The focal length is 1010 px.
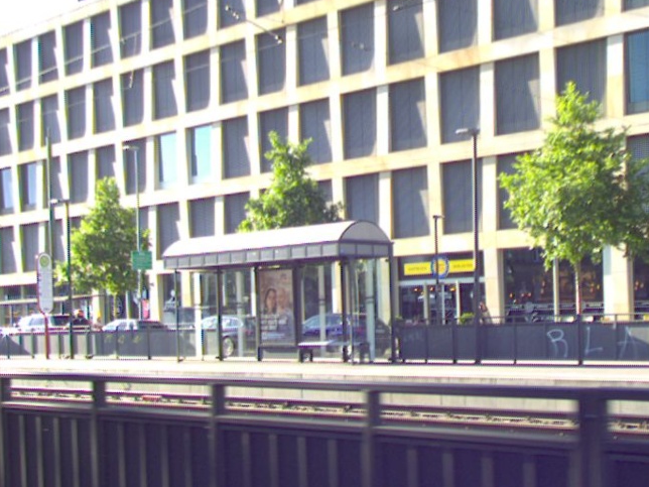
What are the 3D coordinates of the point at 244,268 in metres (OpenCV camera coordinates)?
(-1.96, 0.63, 24.71)

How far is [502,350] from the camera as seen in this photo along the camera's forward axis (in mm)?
19994

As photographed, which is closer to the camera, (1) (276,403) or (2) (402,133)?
(1) (276,403)

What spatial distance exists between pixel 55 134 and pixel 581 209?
3982cm

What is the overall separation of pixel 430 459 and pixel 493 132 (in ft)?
116

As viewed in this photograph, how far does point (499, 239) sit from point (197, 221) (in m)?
18.6

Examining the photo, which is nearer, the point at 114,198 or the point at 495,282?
the point at 495,282

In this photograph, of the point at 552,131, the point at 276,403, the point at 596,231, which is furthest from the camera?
the point at 552,131

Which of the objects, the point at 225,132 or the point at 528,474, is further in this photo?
the point at 225,132

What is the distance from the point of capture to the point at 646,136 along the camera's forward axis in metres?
37.1

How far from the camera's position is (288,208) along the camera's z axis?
126 ft

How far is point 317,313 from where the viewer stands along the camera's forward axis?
75.9 ft

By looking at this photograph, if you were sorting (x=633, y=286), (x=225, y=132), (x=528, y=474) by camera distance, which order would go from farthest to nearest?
(x=225, y=132), (x=633, y=286), (x=528, y=474)

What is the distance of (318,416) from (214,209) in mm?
38514

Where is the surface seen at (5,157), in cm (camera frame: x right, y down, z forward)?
(-2054, -531, 6543)

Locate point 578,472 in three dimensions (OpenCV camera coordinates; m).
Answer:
(1.59, 1.39, 6.21)

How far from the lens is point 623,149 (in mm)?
30840

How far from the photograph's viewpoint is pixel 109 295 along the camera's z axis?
48.9 metres

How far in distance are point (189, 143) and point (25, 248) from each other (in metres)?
16.3

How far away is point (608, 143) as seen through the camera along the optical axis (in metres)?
31.0

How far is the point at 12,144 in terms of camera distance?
6482cm

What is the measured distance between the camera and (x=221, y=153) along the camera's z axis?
52092mm

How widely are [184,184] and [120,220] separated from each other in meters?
6.53
